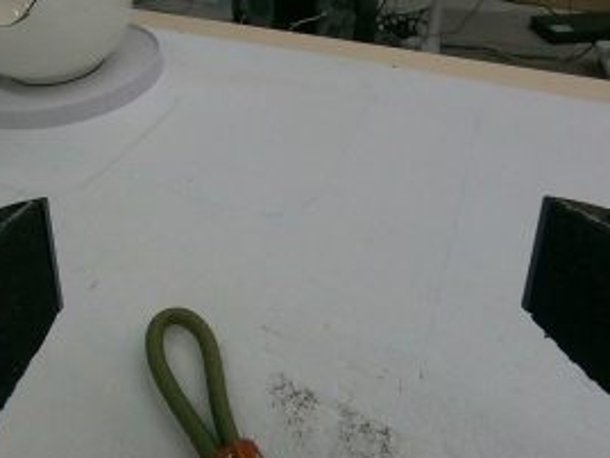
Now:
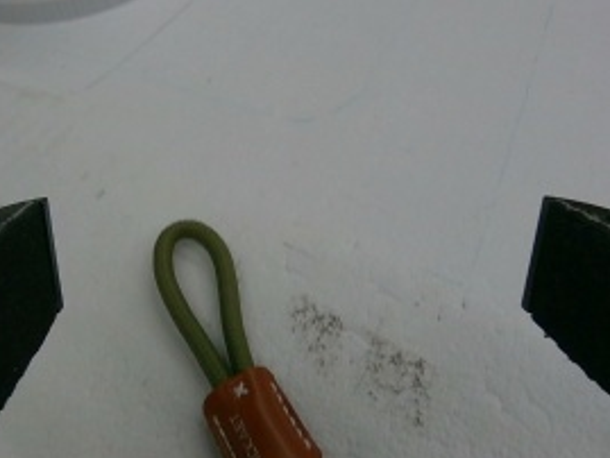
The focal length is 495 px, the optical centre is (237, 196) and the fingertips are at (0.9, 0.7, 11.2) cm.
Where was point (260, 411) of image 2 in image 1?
out of view
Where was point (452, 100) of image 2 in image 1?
[401, 197]
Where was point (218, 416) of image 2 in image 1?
out of view
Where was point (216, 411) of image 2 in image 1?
out of view
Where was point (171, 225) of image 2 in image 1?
[160, 312]
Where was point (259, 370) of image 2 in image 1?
[245, 443]
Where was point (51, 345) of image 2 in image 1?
[50, 430]
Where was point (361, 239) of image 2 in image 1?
[329, 320]
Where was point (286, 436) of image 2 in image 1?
out of view
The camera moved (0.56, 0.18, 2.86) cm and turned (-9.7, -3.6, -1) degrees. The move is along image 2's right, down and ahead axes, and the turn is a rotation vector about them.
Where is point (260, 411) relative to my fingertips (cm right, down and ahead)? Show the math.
Same point in image 1: out of view, so can't triangulate
Estimated depth ≈ 14.1 cm
Right of the camera = (x - centre x) × depth / focal length = (260 - 237) × 14.1 / 495 = 0.7 cm
Down from the camera = (y - centre y) × depth / focal length = (411 - 196) × 14.1 / 495 = 6.1 cm
Offset = (right, down, depth) - fingertips = (0.7, 6.1, 14.1) - (0.9, 0.7, 11.2) = (-0.2, 5.4, 2.9) cm
If I closed now, would that point be between the fingertips? no
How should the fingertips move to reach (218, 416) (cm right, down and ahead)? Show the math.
Same point in image 1: out of view, so can't triangulate
Estimated depth ≈ 14.3 cm
Right of the camera = (x - centre x) × depth / focal length = (218 - 237) × 14.3 / 495 = -0.5 cm
Down from the camera = (y - centre y) × depth / focal length = (416 - 196) × 14.3 / 495 = 6.4 cm
Offset = (right, down, depth) - fingertips = (-0.5, 6.4, 14.3) - (0.9, 0.7, 11.2) = (-1.4, 5.7, 3.1) cm
If I closed now, would that point be between the fingertips? no
